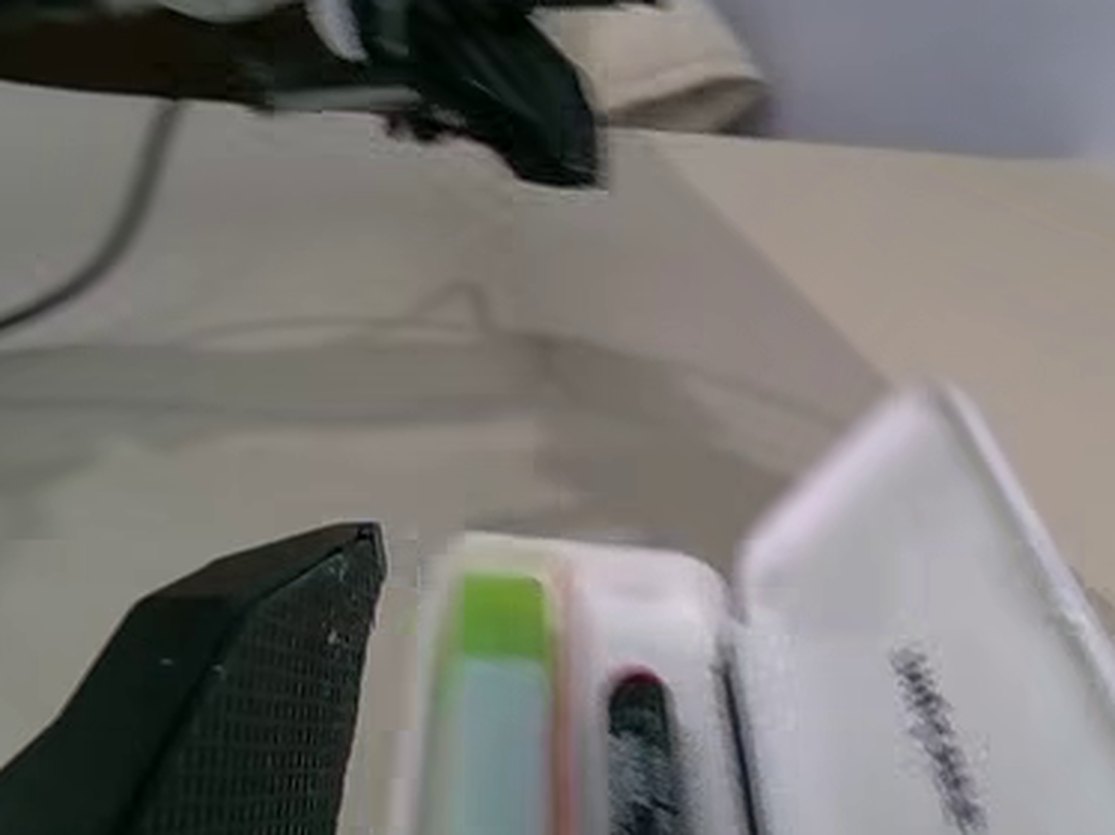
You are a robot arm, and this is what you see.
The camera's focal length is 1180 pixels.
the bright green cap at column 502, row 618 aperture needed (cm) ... 2.5
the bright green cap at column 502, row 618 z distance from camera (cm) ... 30.7
